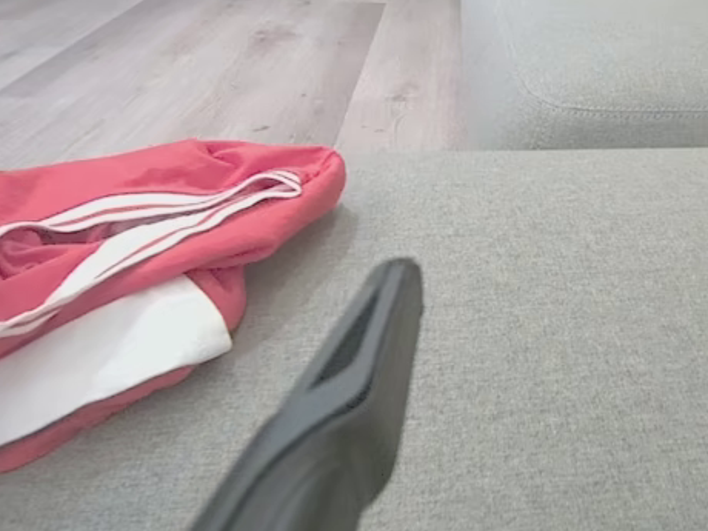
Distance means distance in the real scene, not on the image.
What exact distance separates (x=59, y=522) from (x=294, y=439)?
0.712 ft

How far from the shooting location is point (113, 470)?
0.933 ft

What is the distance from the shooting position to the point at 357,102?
1676 mm

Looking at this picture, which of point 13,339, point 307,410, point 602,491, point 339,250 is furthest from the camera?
point 339,250

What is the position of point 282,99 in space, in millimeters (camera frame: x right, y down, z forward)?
(-148, -363, 1710)

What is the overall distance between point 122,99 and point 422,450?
1.610 metres

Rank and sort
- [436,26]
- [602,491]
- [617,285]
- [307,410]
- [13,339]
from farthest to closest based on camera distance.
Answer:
[436,26] → [617,285] → [13,339] → [602,491] → [307,410]

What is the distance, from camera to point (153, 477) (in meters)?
0.279

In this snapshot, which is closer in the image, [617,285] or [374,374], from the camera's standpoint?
[374,374]

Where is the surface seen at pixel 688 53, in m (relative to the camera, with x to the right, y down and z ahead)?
(0.341, -0.222, 0.717)

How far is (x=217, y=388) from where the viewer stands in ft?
1.020

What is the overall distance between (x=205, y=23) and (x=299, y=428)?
7.685 feet

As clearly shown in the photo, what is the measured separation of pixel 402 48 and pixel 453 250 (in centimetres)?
175.2

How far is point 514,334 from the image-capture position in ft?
1.026

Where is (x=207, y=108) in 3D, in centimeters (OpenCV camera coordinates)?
(-29.4, -32.9, 167.6)

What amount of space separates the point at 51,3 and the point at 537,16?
6.676 ft

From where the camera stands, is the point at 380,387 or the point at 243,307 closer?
the point at 380,387

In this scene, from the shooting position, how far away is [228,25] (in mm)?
2243

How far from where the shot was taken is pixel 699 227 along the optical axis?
1.214 feet

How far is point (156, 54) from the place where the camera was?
2018 mm

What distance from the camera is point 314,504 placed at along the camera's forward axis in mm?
76

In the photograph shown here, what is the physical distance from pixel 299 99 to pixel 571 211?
136.8cm
